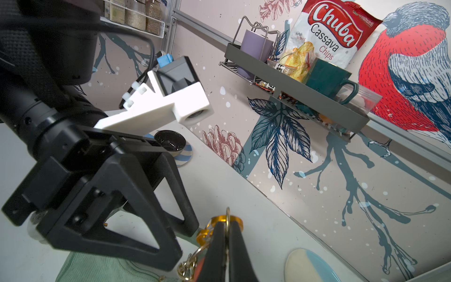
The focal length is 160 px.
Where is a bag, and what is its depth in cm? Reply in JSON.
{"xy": [332, 24], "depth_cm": 37.8}
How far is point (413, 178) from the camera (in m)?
0.445
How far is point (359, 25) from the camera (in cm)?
37.8
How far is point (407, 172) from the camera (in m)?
0.448
